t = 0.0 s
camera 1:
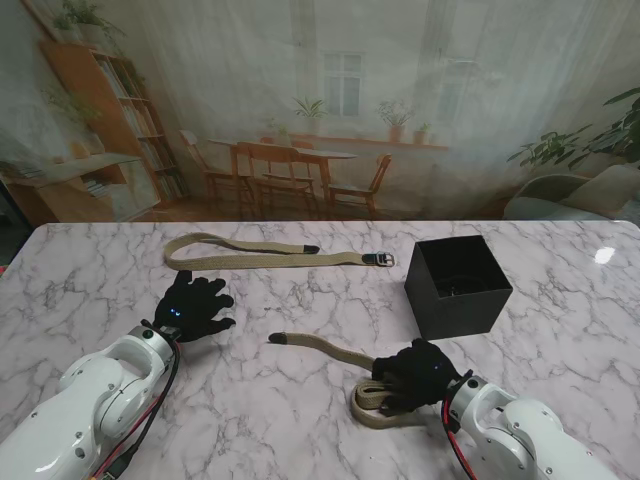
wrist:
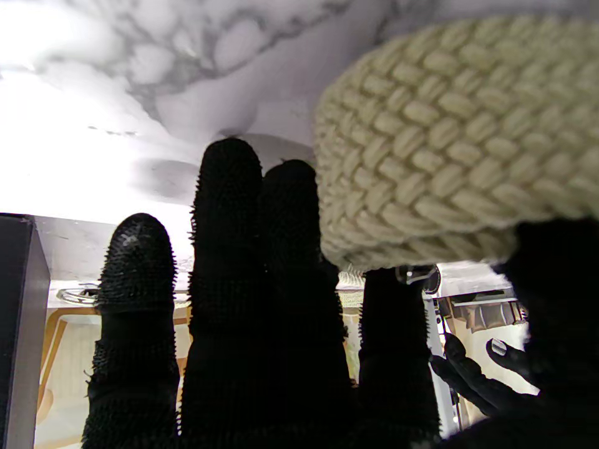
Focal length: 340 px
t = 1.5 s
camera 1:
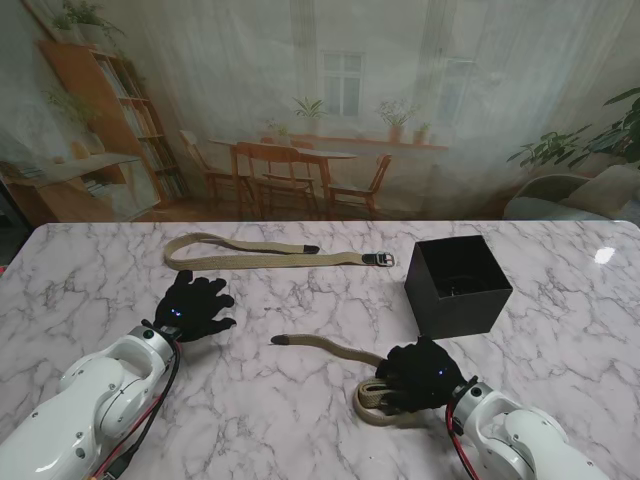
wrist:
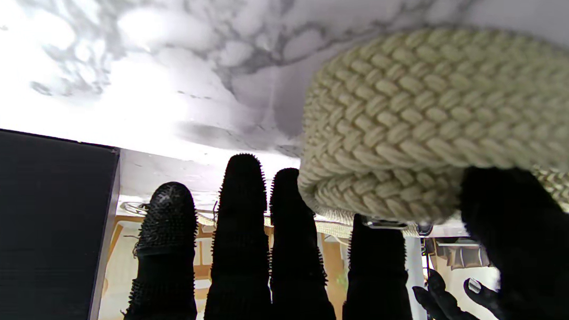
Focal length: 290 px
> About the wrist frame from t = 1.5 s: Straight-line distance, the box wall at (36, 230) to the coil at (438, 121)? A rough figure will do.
16 centimetres
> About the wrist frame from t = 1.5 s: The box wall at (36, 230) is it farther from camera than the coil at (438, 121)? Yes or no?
yes
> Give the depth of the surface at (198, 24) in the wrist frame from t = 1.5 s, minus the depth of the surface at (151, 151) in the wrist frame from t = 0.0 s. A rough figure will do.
-3 centimetres
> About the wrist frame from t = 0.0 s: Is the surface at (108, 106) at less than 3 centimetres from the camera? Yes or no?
no
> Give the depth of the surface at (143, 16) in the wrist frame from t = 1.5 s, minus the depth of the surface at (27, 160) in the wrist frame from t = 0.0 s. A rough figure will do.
-3 centimetres
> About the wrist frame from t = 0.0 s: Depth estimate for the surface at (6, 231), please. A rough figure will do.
13 centimetres
